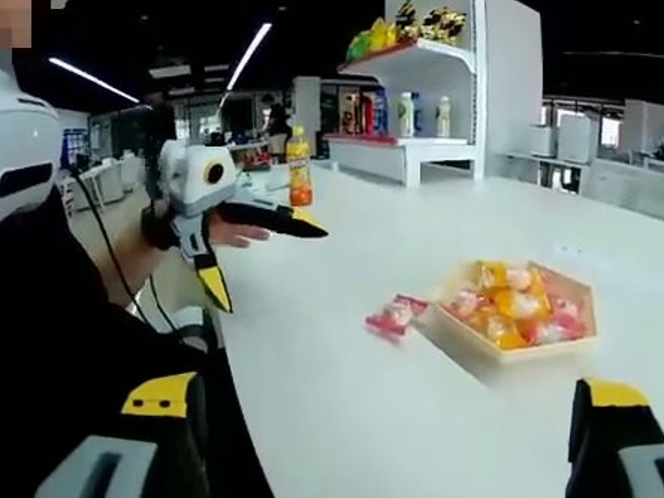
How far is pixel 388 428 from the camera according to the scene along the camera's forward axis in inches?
8.69

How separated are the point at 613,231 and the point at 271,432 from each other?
2.742 feet

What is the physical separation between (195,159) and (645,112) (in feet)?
24.635

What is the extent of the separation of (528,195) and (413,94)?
0.702 m

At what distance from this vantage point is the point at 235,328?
1.193 feet

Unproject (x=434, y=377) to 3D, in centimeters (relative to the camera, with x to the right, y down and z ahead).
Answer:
(9.1, 12.2, 26.7)

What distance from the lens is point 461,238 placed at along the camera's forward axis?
0.579 m

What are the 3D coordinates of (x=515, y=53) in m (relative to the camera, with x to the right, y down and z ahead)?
(1.778, -2.000, 2.333)

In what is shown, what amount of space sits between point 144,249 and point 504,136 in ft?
10.148

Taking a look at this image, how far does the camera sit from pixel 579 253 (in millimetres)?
466

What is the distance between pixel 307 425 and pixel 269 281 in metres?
0.268

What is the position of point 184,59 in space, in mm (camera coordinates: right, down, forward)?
(-2893, -3374, 4596)

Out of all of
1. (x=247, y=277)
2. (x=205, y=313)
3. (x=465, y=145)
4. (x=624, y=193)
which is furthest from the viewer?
(x=465, y=145)

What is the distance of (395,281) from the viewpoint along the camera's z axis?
446 millimetres

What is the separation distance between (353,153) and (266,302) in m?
1.091

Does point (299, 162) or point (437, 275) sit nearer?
point (437, 275)

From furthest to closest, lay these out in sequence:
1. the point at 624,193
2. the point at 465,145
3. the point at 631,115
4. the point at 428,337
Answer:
the point at 631,115 → the point at 465,145 → the point at 624,193 → the point at 428,337

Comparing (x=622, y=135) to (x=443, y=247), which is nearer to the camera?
(x=443, y=247)

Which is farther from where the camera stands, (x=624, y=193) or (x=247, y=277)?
(x=624, y=193)

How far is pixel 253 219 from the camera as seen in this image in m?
0.374

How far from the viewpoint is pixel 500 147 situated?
2574 mm

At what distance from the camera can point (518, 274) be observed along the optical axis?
1.099 ft

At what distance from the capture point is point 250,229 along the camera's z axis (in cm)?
42.0
